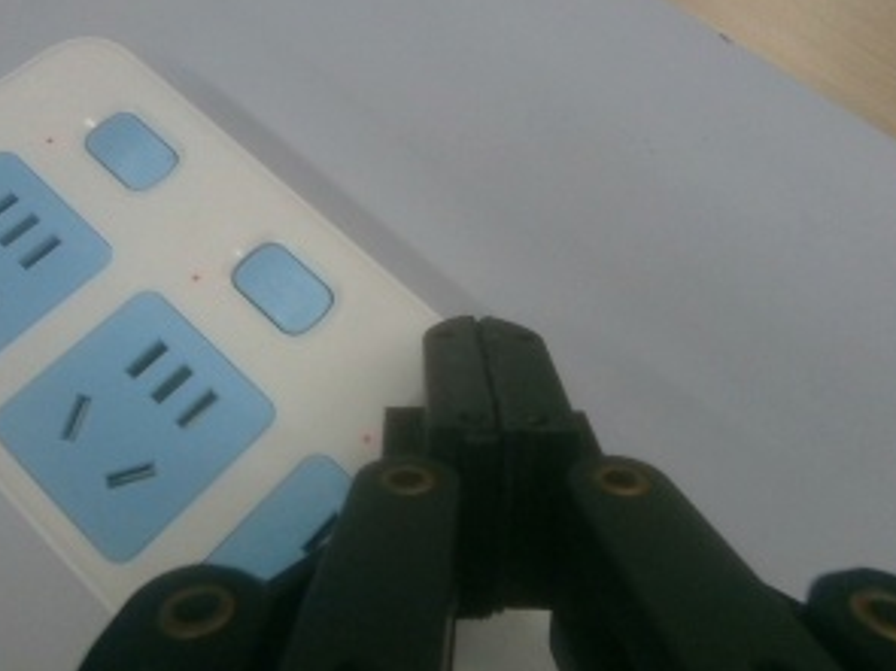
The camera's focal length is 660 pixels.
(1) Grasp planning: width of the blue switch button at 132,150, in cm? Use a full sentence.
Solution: To grasp the blue switch button at 132,150, the gripper must open about 1.1 cm.
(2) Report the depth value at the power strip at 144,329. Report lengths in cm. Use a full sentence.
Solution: The distance between the lens and the power strip at 144,329 is 11.3 cm.
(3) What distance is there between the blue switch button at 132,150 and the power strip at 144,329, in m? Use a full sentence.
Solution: A straight line from the blue switch button at 132,150 to the power strip at 144,329 would be 0.037 m long.
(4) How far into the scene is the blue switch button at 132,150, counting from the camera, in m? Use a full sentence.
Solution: The distance from the camera to the blue switch button at 132,150 is 0.125 m.
